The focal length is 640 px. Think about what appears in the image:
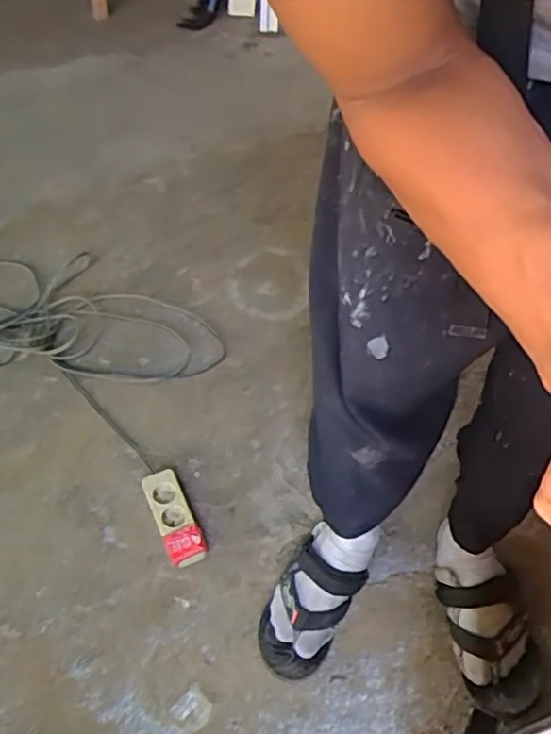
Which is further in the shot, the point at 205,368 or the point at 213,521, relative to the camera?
the point at 205,368

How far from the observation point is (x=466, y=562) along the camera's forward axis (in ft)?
2.937

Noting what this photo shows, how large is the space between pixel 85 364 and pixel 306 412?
0.447m

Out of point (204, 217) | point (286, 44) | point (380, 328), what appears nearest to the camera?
point (380, 328)

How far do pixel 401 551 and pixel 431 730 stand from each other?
267 millimetres

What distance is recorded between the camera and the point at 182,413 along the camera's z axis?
116.7cm

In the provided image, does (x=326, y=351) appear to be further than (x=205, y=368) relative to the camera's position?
No

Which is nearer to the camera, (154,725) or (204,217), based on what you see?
(154,725)

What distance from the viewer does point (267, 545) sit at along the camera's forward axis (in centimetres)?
100.8

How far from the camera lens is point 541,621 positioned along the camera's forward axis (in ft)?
2.945

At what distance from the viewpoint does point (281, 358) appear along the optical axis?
1266 mm

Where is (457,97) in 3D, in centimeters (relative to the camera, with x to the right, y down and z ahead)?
(9.9, -14.6, 36.5)

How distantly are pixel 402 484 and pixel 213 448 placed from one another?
39.9 cm

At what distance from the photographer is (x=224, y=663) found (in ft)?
2.904

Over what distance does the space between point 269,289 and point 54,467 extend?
1.978 ft

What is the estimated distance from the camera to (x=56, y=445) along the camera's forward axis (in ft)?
3.692

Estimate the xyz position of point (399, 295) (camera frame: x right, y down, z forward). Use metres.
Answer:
(0.109, -0.061, 0.571)

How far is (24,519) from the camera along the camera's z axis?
1014 mm

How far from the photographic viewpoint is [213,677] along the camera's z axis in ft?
2.847

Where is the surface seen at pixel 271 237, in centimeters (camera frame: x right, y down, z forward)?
(-1.1, -30.3, 154.2)

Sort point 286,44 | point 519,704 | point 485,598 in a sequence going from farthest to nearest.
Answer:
1. point 286,44
2. point 485,598
3. point 519,704

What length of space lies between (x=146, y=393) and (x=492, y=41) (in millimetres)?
918

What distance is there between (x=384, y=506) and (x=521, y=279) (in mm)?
563
